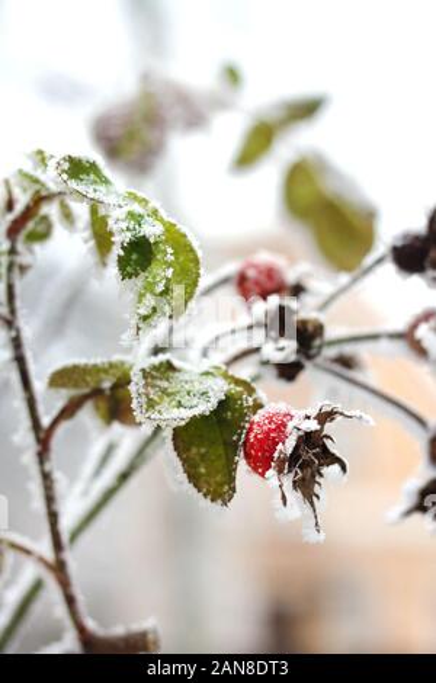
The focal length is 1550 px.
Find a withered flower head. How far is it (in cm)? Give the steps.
Position in the image: (295, 452)
Opposite edges: (287, 404), (317, 539)
Apparent size = √((317 - 287)² + (539 - 404)²) = 138 px
True size ≈ 2.9 cm
Depth = focal length × true size / apparent size = 1550 × 2.9 / 138 = 32.6 cm
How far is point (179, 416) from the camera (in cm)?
32.9
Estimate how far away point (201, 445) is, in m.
0.339
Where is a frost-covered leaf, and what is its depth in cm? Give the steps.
Position in the image: (163, 265)
Opposite edges: (146, 198), (170, 317)
Apparent size = √((170 - 146)² + (317 - 198)²) = 121 px
True size ≈ 2.5 cm
Depth = focal length × true size / apparent size = 1550 × 2.5 / 121 = 32.0 cm
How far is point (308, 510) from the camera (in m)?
0.324
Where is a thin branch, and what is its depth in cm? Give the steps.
Position in the image: (372, 393)
Opposite edges: (314, 361), (429, 427)
Apparent size = √((429 - 314)² + (427 - 361)²) = 133 px
True size ≈ 3.7 cm
Depth = focal length × true size / apparent size = 1550 × 3.7 / 133 = 43.1 cm
